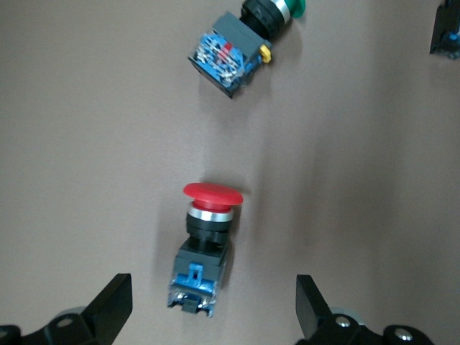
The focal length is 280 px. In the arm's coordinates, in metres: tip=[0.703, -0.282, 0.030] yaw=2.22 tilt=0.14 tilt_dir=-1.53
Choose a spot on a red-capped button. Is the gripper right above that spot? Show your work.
Red-capped button: pixel (208, 241)
Spot straight below the gripper: (215, 278)
Error right in the picture ≈ -0.004 m
Error up in the picture ≈ 0.023 m
Picture right, in the arm's axes = (cos(yaw), sin(yaw)) = (cos(2.22), sin(2.22)) = (-0.605, 0.797)
Picture up, in the arm's axes = (-sin(yaw), cos(yaw)) = (-0.797, -0.605)
Move = error right * picture right + error up * picture up = -0.004 * (-0.605, 0.797) + 0.023 * (-0.797, -0.605) = (-0.016, -0.017) m
Goal = tip + move = (0.703, -0.282) + (-0.016, -0.017) = (0.687, -0.299) m
Length of the move = sqrt((-0.016)^2 + (-0.017)^2) = 0.023 m
Lined up (within 0.02 m)? 0.023 >= 0.02, so no
